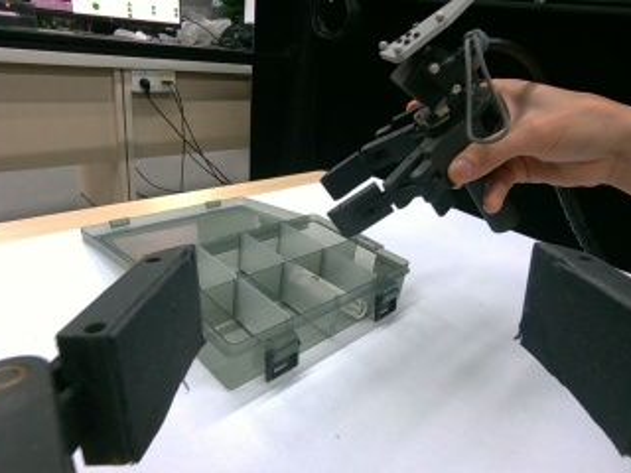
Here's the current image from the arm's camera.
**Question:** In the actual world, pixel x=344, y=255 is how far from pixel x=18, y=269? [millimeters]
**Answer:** 289 mm

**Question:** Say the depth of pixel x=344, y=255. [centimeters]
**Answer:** 38.0 cm

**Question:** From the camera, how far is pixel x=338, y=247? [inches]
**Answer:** 15.9 in

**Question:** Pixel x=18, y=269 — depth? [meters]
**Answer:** 0.385 m

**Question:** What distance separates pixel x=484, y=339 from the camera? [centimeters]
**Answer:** 36.5 cm

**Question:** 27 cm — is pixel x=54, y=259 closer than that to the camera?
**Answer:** nope

